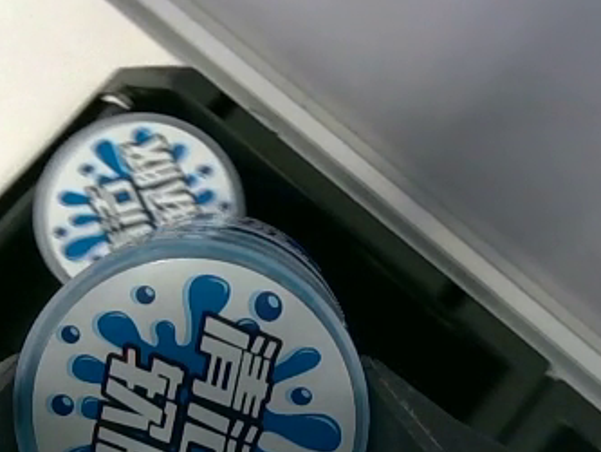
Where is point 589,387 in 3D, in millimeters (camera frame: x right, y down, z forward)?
(122, 69, 310)

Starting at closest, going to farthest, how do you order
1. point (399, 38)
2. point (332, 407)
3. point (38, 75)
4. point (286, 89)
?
1. point (332, 407)
2. point (399, 38)
3. point (38, 75)
4. point (286, 89)

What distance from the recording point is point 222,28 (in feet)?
1.116

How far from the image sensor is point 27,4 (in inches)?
12.26

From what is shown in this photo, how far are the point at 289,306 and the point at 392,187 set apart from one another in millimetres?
214

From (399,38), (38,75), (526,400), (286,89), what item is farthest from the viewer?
(286,89)

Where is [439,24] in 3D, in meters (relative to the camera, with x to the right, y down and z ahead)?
(0.047, -0.069, 0.256)

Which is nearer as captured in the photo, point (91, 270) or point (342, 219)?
point (91, 270)

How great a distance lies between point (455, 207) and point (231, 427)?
0.743ft

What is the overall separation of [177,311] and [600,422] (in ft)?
0.462

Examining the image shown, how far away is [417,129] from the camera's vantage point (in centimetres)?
31.7

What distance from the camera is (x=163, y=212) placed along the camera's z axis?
21.4 cm

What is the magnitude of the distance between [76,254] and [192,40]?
158 millimetres

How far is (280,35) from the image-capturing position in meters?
0.332

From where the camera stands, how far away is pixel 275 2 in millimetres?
320

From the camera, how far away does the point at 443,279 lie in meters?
0.211

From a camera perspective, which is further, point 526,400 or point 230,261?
point 526,400

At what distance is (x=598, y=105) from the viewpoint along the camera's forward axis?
0.234m

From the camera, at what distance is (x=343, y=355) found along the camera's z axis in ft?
0.397

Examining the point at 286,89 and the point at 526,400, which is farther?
the point at 286,89

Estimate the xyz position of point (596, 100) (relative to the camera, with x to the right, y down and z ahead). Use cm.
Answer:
(9.0, -3.8, 23.3)

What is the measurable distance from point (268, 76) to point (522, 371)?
0.618ft
